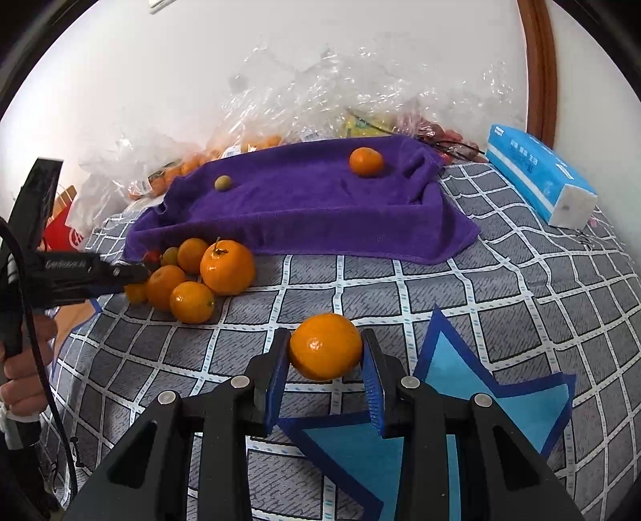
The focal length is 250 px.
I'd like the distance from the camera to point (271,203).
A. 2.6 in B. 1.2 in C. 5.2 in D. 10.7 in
D
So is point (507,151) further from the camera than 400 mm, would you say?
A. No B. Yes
A
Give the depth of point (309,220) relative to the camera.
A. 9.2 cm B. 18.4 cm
B
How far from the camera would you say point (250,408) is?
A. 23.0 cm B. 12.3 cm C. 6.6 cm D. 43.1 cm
C
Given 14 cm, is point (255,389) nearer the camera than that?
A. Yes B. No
A
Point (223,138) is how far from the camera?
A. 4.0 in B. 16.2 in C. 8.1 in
B
